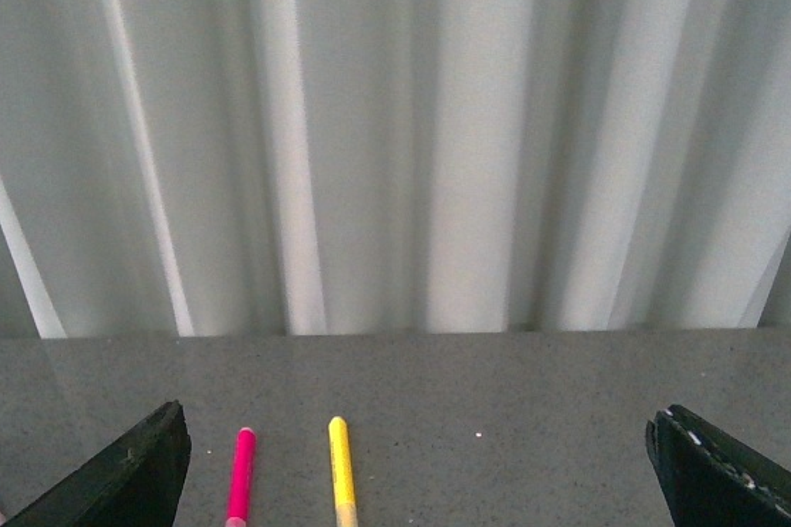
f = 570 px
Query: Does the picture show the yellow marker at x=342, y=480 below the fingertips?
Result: Yes.
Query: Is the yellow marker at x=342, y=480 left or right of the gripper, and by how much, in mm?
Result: Left 26 mm.
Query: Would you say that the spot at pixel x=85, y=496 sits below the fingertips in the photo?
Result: Yes.
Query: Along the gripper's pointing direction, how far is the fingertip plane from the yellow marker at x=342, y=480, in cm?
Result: 23.8 cm.
